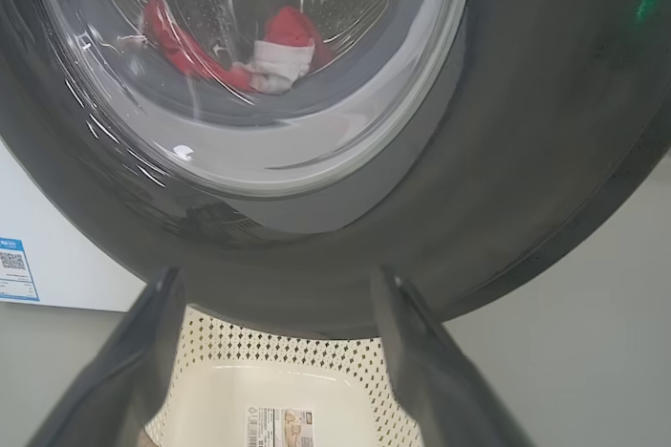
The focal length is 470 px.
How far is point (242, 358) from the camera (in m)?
0.60
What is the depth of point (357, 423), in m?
0.55
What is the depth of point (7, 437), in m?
0.50
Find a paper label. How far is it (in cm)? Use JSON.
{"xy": [275, 426], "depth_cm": 53.9}
